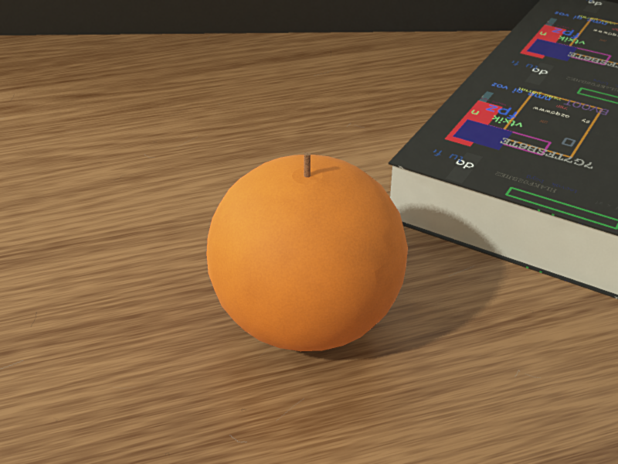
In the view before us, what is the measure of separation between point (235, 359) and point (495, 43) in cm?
34.2

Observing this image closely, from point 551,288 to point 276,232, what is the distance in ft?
0.492

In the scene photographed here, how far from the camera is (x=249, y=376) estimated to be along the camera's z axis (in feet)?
1.193

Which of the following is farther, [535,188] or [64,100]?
[64,100]

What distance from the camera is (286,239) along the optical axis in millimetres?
327

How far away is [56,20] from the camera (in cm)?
61.1

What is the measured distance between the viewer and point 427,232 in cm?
43.9

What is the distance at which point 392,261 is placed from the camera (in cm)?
34.3

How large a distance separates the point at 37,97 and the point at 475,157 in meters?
0.281

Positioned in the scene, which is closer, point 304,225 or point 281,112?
point 304,225

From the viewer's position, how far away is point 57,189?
1.540ft

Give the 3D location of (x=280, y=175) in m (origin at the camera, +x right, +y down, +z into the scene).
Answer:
(-0.011, -0.022, 0.345)

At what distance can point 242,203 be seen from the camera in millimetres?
342

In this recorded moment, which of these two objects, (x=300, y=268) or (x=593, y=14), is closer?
(x=300, y=268)

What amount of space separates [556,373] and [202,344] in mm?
149

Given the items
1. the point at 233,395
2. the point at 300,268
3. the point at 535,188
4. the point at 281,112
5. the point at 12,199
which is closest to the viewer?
the point at 300,268

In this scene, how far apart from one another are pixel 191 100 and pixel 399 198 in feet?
0.564

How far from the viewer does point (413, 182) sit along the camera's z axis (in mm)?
429

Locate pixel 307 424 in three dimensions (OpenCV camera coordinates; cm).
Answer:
(-0.1, 7.5, 34.4)

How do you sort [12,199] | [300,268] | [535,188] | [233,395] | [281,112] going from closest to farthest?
[300,268]
[233,395]
[535,188]
[12,199]
[281,112]

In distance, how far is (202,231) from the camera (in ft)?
1.446

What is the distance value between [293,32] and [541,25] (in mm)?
172

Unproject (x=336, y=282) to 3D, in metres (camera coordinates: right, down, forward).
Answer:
(0.010, 0.019, 0.329)
